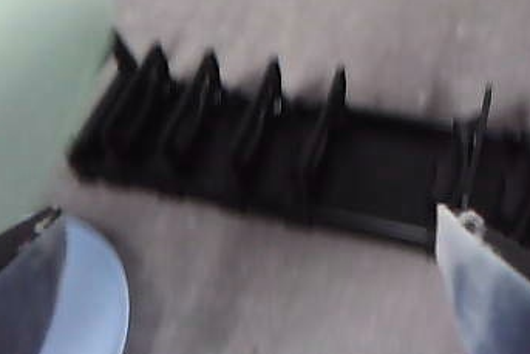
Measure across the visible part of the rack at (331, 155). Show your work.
True size ≈ 12.0 cm
Edges: (318, 226), (335, 71)
Size in pixels = √((335 − 318)² + (226 − 71)²) = 156 px
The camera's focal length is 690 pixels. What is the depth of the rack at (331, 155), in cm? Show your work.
Distance = focal length × true size / size in pixels = 690 × 12.0 / 156 = 53.1 cm
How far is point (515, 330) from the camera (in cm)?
10.5
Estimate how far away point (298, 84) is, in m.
0.637
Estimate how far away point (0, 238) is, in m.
0.110
